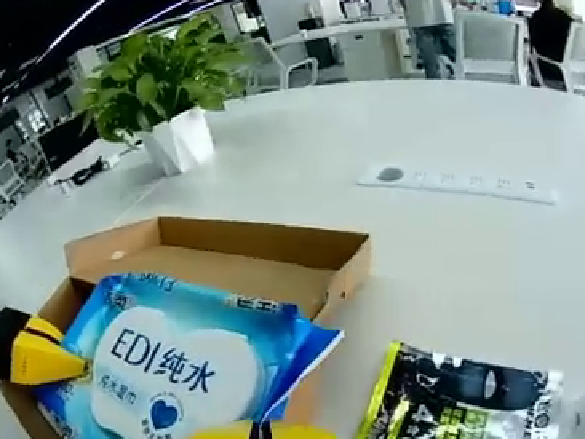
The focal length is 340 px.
Measured from the camera, the white table near 515,264 is 29.6 cm away.
The range from the camera to the spot at pixel 31,320 is 15.9 cm.
How much farther the spot at pixel 301,29 is than the spot at pixel 547,259 from the camera: 464.7 cm.
Of the spot at pixel 261,321 and the spot at pixel 441,395, the more distant from the viewpoint is the spot at pixel 441,395.
The camera sees the spot at pixel 155,23 at a depth of 550.0 cm.
In camera coordinates, the spot at pixel 323,34 has a depth of 304.2 cm.
